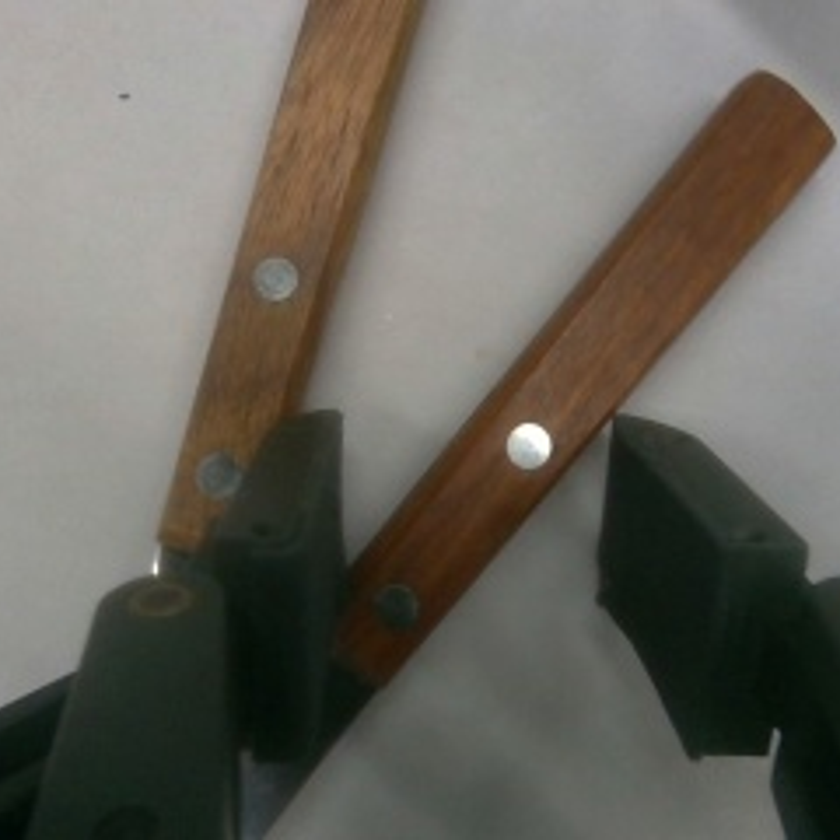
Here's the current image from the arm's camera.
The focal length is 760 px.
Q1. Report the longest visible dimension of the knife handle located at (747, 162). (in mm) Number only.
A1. 98

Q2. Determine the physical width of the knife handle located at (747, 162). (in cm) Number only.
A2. 1.4

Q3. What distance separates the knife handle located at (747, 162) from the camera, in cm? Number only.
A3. 10.3

